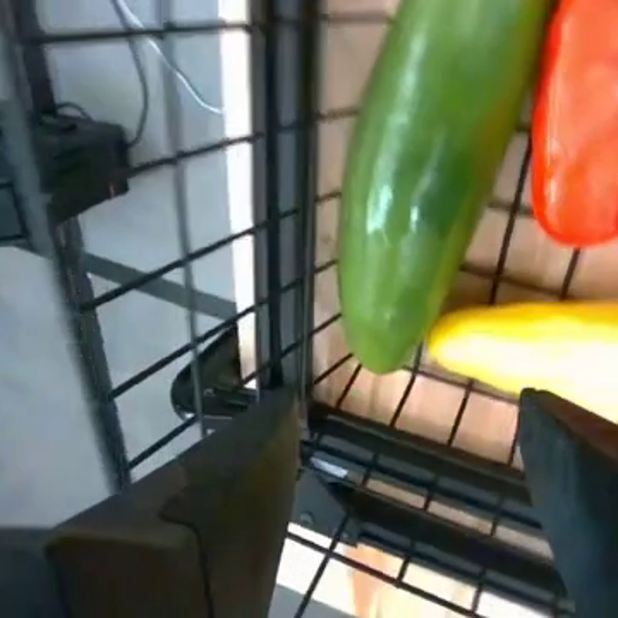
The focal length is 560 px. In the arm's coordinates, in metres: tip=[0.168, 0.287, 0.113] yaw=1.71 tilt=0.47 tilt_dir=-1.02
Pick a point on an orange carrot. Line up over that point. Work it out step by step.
Orange carrot: pixel (599, 121)
Spot straight below the gripper: (527, 217)
Error right in the image ~ 0.019 m
Error up in the image ~ 0.043 m
Image right, in the arm's axes = (cos(yaw), sin(yaw)) = (cos(1.71), sin(1.71)) = (-0.139, 0.990)
Image up, in the arm's axes = (-sin(yaw), cos(yaw)) = (-0.990, -0.139)
Move = error right * image right + error up * image up = 0.019 * (-0.139, 0.990) + 0.043 * (-0.990, -0.139) = (-0.045, 0.013) m
Goal = tip + move = (0.168, 0.287) + (-0.045, 0.013) = (0.123, 0.300) m
Distance to move = sqrt((-0.045)**2 + 0.013**2) = 0.047 m
Lined up before moving (within 0.02 m)? 0.047 >= 0.02, so no
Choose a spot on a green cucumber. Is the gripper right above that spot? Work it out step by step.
Green cucumber: pixel (416, 191)
Spot straight below the gripper: (527, 217)
Error right in the image ~ -0.030 m
Error up in the image ~ 0.018 m
Image right, in the arm's axes = (cos(yaw), sin(yaw)) = (cos(1.71), sin(1.71)) = (-0.139, 0.990)
Image up, in the arm's axes = (-sin(yaw), cos(yaw)) = (-0.990, -0.139)
Move = error right * image right + error up * image up = -0.030 * (-0.139, 0.990) + 0.018 * (-0.990, -0.139) = (-0.014, -0.032) m
Goal = tip + move = (0.168, 0.287) + (-0.014, -0.032) = (0.154, 0.255) m
Distance to move = sqrt((-0.014)**2 + (-0.032)**2) = 0.035 m
Lined up (within 0.02 m)? 0.035 >= 0.02, so no
